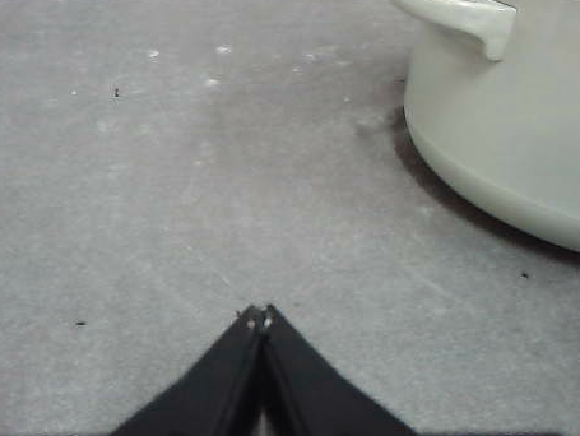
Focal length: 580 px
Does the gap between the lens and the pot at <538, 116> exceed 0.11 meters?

yes

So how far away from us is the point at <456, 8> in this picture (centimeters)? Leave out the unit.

25.8

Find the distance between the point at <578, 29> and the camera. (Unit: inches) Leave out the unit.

9.5

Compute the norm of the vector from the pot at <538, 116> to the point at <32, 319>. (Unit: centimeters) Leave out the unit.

24.7

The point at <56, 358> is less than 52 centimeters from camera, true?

yes

